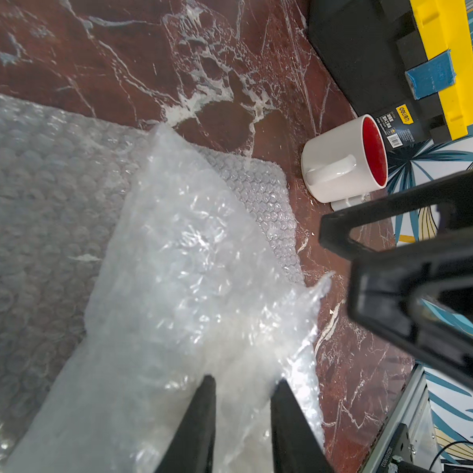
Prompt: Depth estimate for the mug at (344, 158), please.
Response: ~286 millimeters

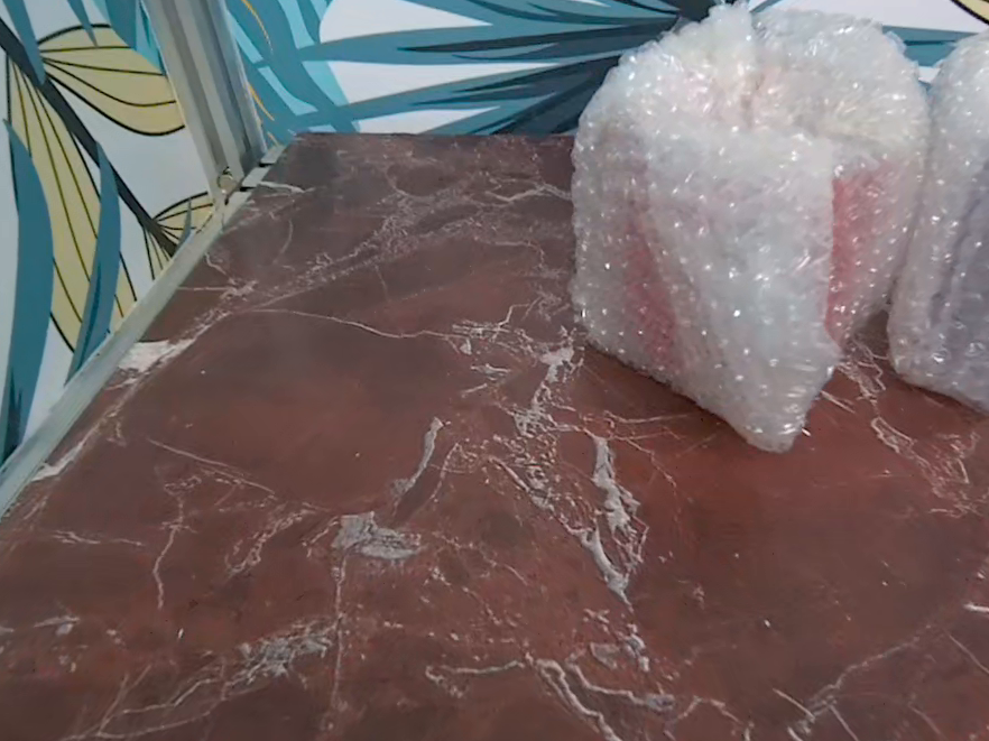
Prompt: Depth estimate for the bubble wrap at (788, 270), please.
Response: ~199 millimeters

